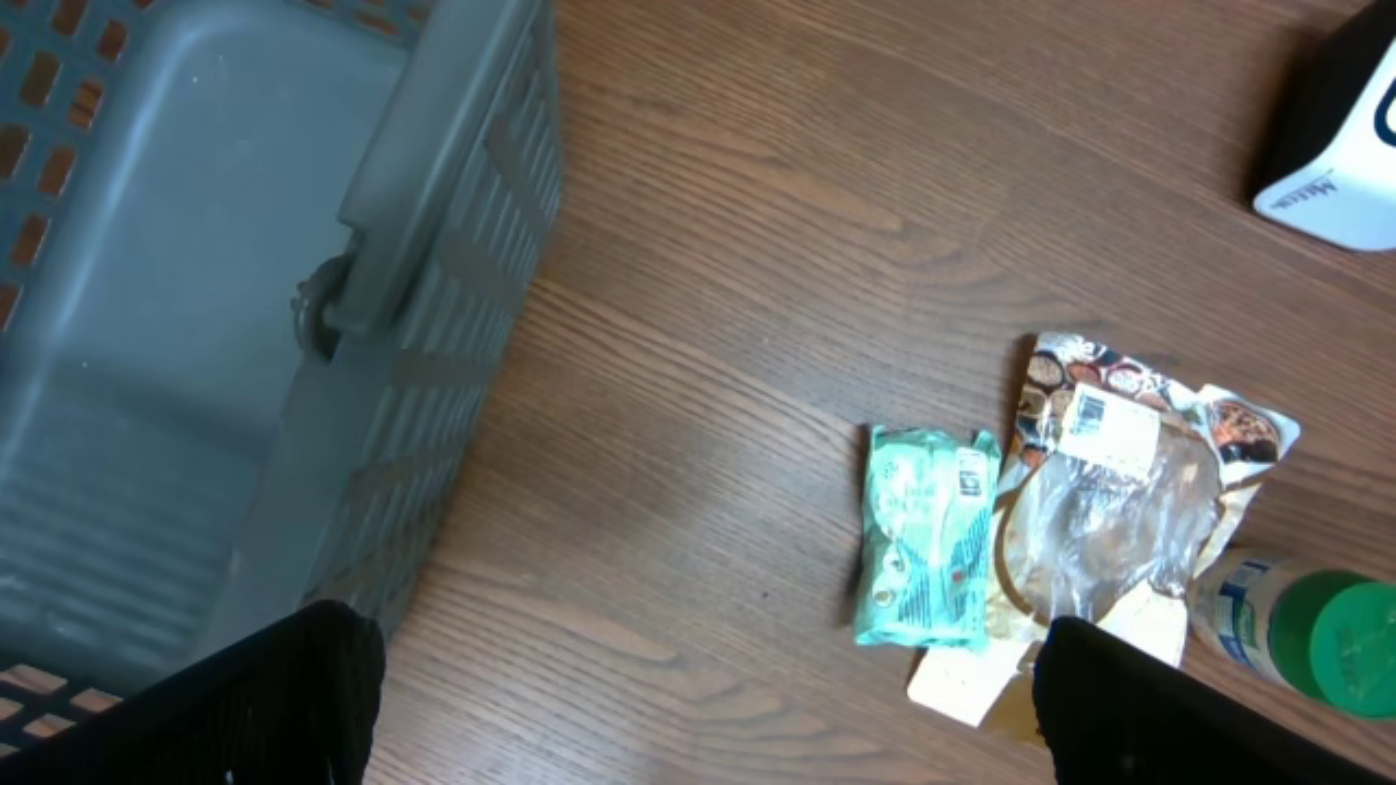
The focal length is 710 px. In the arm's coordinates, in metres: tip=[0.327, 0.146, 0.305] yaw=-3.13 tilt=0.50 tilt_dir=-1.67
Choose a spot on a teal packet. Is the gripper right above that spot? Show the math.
Teal packet: pixel (932, 472)
Where the gripper would land: (666, 475)
Offset right in the picture ~ 0.145 m
Offset up in the picture ~ 0.004 m
Picture right, in the arm's axes = (cos(yaw), sin(yaw)) = (cos(-3.13), sin(-3.13)) = (-1.000, -0.012)
Picture up, in the arm's axes = (-sin(yaw), cos(yaw)) = (0.012, -1.000)
Move = offset right * picture right + offset up * picture up = 0.145 * (-1.000, -0.012) + 0.004 * (0.012, -1.000) = (-0.145, -0.006) m
Goal = tip + move = (0.327, 0.146) + (-0.145, -0.006) = (0.182, 0.140) m
Length of the move = sqrt((-0.145)**2 + (-0.006)**2) = 0.145 m
Lined up (within 0.02 m)? 0.145 >= 0.02, so no
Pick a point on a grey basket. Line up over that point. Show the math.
Grey basket: pixel (273, 153)
Where the gripper would land: (666, 475)
Offset right in the picture ~ -0.216 m
Offset up in the picture ~ 0.175 m
Picture right, in the arm's axes = (cos(yaw), sin(yaw)) = (cos(-3.13), sin(-3.13)) = (-1.000, -0.012)
Picture up, in the arm's axes = (-sin(yaw), cos(yaw)) = (0.012, -1.000)
Move = offset right * picture right + offset up * picture up = -0.216 * (-1.000, -0.012) + 0.175 * (0.012, -1.000) = (0.218, -0.172) m
Goal = tip + move = (0.327, 0.146) + (0.218, -0.172) = (0.545, -0.026) m
Length of the move = sqrt(0.218**2 + (-0.172)**2) = 0.278 m
Lined up before moving (within 0.02 m)? 0.278 >= 0.02, so no
